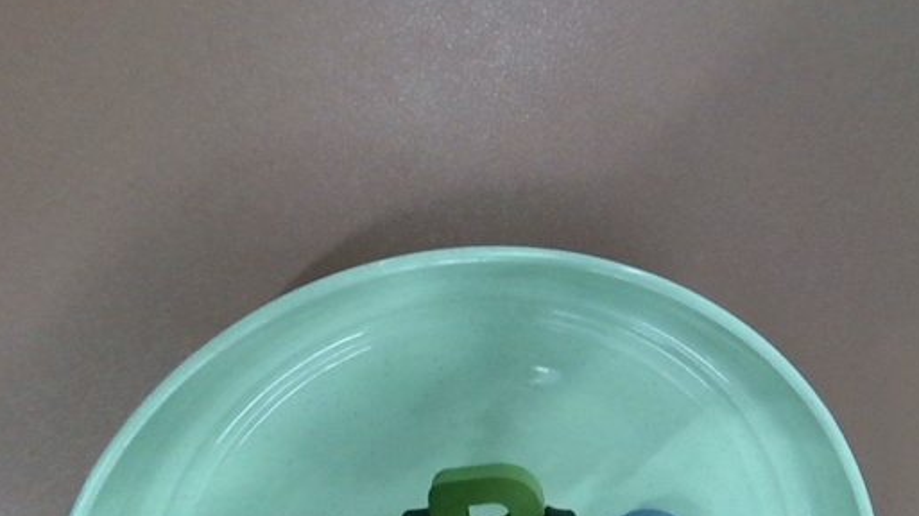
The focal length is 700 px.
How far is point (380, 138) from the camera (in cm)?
16.5
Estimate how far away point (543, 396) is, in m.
0.18
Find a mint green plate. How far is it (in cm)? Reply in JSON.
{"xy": [255, 486], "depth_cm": 17.2}
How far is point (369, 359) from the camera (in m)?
0.17
